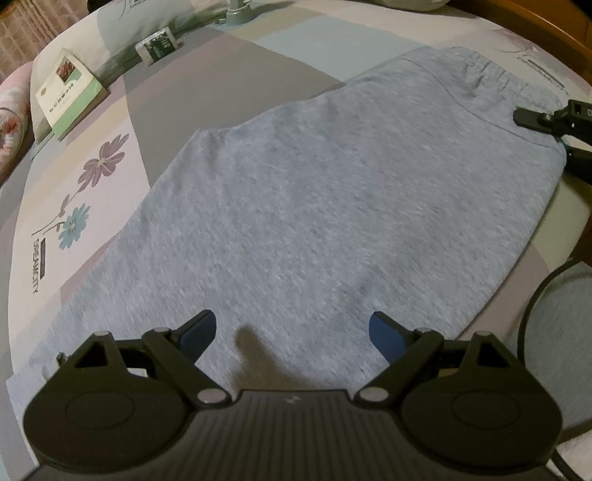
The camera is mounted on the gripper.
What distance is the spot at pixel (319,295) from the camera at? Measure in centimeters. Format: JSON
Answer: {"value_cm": 17.0}
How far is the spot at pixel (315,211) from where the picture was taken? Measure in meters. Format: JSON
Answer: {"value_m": 0.197}
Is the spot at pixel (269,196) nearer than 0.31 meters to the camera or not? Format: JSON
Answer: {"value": true}
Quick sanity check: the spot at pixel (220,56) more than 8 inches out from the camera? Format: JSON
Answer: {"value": true}
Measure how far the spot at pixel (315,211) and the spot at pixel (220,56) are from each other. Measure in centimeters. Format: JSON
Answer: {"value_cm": 37.3}
